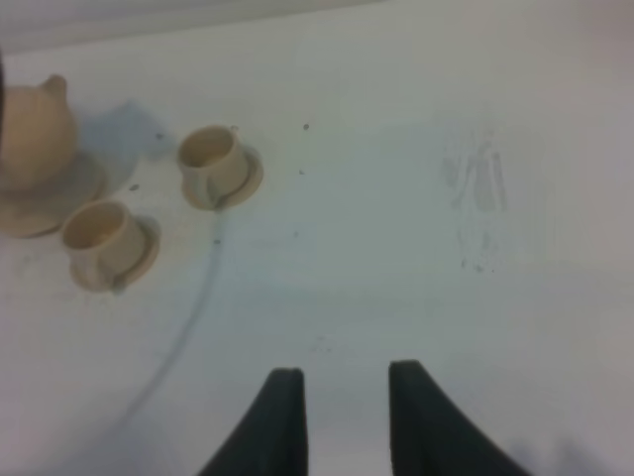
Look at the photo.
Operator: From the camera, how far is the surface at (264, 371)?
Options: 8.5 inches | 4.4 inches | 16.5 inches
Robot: 16.5 inches
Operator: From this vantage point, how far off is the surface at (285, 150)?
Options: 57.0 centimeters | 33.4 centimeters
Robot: 57.0 centimeters
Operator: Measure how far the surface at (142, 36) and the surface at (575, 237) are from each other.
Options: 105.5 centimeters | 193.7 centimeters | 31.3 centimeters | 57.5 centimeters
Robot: 57.5 centimeters
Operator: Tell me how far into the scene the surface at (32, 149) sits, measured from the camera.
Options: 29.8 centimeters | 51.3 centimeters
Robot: 51.3 centimeters
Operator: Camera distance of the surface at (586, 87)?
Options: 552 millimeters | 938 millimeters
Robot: 552 millimeters
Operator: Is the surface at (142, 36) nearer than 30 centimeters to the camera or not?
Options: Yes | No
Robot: No
